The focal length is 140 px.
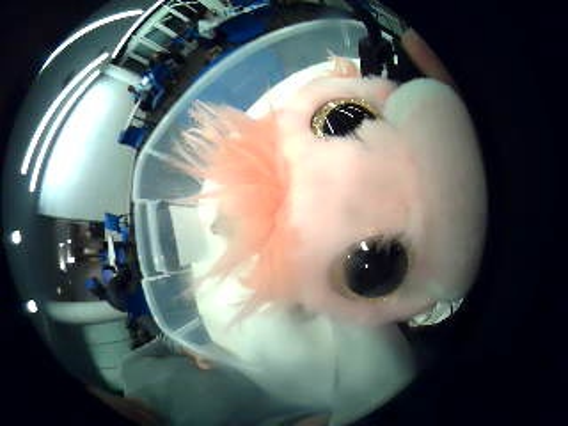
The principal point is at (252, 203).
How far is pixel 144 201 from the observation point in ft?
0.636
